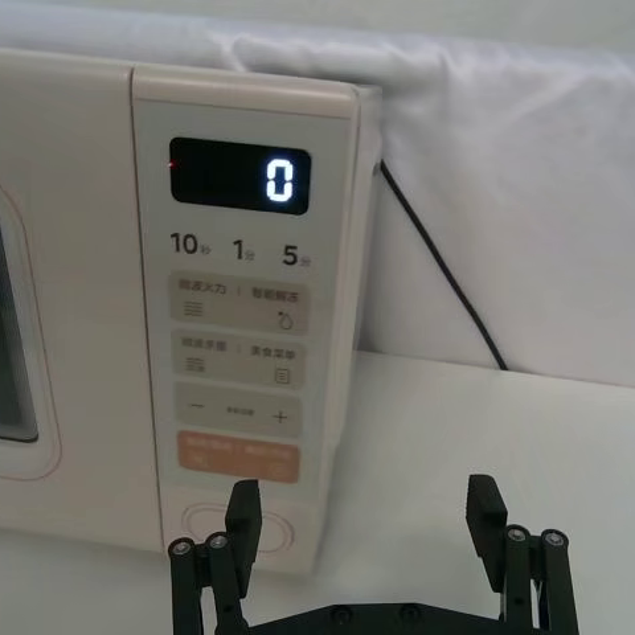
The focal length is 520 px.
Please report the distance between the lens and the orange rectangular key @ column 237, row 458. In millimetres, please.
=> 245 millimeters
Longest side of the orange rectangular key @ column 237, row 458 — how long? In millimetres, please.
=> 58 millimeters
